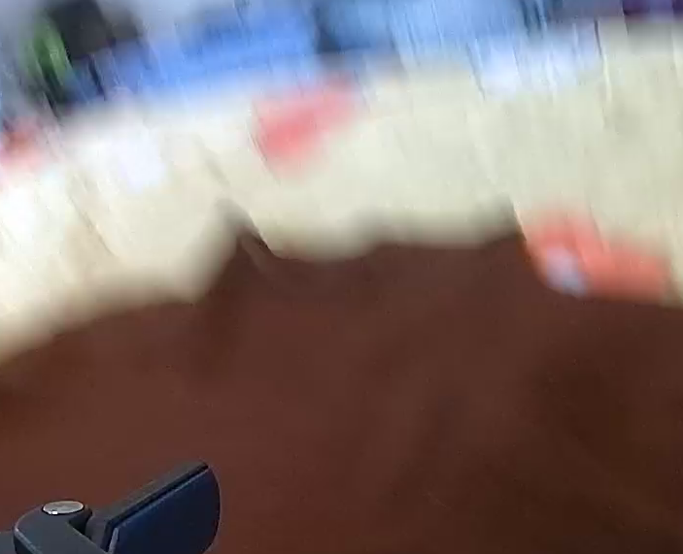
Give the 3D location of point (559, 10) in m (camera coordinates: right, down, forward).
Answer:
(0.573, -0.738, 1.824)

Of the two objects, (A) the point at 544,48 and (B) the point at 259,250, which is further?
(A) the point at 544,48

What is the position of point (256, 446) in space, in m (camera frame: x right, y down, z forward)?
(-0.032, 0.061, 0.259)

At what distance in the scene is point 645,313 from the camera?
243 mm

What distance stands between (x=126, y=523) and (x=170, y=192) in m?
0.47

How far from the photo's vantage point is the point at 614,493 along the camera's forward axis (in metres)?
0.18

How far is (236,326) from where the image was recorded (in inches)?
12.97

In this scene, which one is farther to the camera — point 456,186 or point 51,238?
point 51,238

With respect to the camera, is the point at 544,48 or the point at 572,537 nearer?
the point at 572,537

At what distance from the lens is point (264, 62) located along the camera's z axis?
94.7cm

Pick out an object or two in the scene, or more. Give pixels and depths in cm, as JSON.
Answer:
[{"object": "sweater", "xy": [392, 409], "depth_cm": 25.1}]

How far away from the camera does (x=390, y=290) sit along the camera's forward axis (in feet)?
1.04

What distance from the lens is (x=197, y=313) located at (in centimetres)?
34.4

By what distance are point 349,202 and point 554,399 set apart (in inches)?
8.86

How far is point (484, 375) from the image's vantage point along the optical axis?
0.818ft

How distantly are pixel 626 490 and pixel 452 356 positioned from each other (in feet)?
0.31

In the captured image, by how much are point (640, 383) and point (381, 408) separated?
91mm

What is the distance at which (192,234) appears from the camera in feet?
1.52
